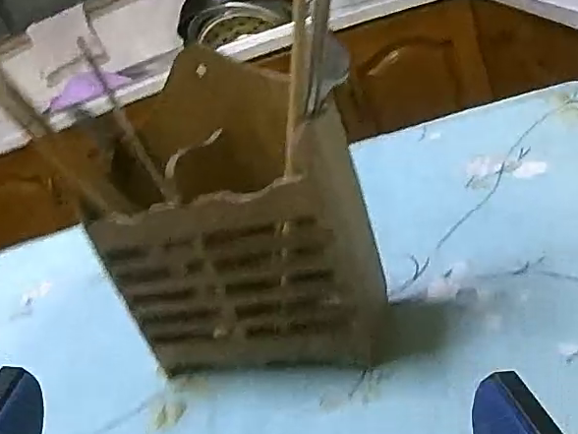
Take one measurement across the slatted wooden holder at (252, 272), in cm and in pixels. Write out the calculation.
Real size ≈ 17.9 cm
Opposite edges: (227, 59), (241, 365)
Size in pixels = √((241 − 227)² + (365 − 59)²) = 306 px
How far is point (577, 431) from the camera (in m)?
0.223
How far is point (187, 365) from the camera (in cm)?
37.8
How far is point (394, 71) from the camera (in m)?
1.318
